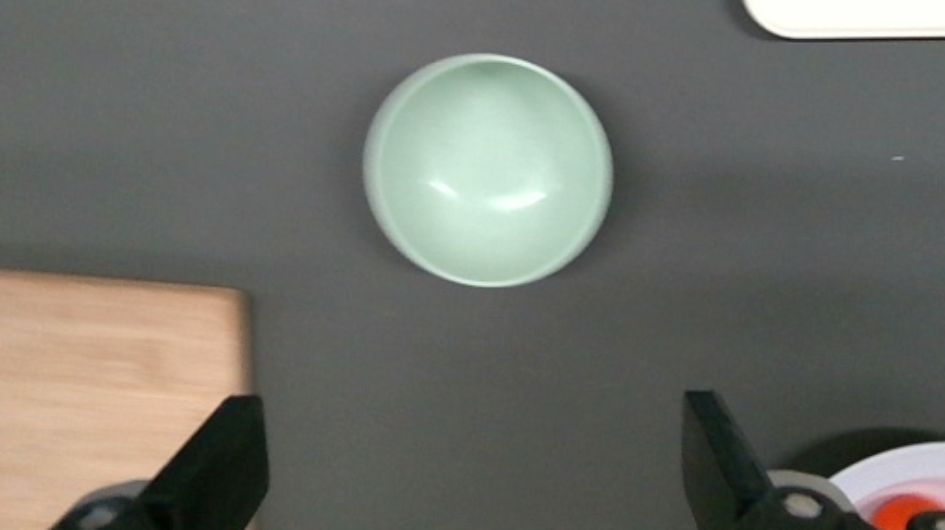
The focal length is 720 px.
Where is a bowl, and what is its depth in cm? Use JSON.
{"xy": [489, 168], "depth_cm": 45.3}
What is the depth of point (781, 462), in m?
0.497
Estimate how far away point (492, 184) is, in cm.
45.4
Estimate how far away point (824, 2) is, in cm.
42.8
